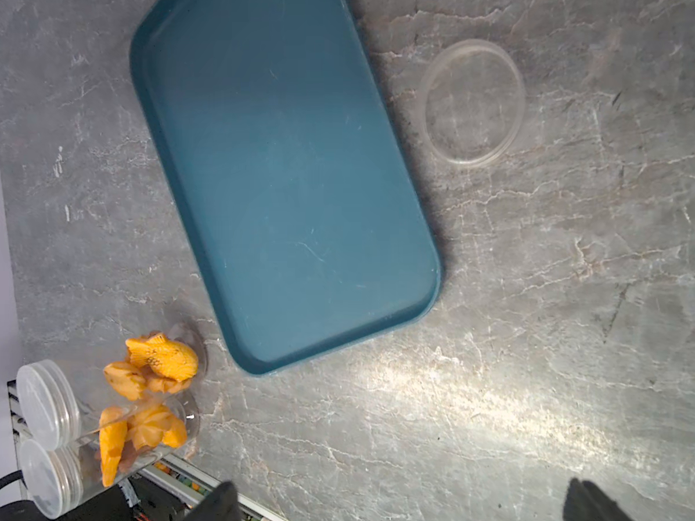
Best lateral move for the gripper to line up with the lid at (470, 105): right.
direction to move the teal tray at (273, 134) to reach the jar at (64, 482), left or right: left
The answer for where the jar is vertically in the image relative to the teal tray at (273, 134) is down.
